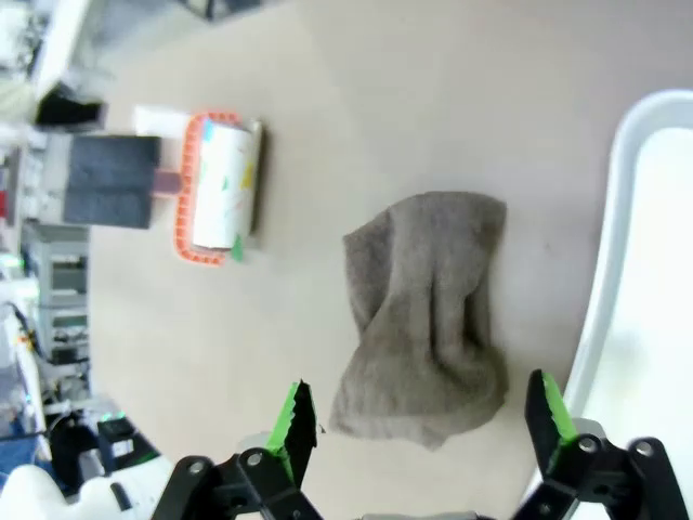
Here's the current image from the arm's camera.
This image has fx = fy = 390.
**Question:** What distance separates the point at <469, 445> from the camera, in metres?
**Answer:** About 0.240 metres from the camera.

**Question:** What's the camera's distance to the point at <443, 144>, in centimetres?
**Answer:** 24.9 centimetres, roughly.

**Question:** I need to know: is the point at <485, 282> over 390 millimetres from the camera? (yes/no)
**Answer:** no

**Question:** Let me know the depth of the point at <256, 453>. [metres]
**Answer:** 0.091 metres from the camera.

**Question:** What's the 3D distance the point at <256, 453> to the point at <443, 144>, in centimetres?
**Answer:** Close to 22.3 centimetres.

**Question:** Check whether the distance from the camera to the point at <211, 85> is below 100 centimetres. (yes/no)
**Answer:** yes

